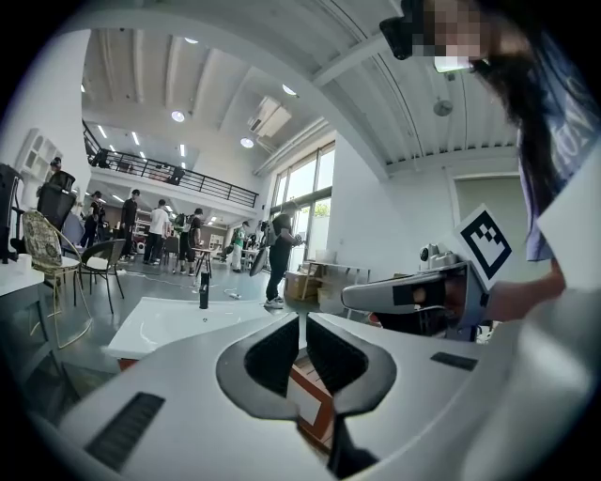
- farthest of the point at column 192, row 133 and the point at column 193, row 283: point at column 192, row 133
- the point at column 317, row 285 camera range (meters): 2.69
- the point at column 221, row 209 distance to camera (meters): 5.28
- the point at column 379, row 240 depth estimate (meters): 2.24
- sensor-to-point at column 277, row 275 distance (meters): 1.97
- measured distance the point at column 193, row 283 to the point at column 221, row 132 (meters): 5.82
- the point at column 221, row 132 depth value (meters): 4.44
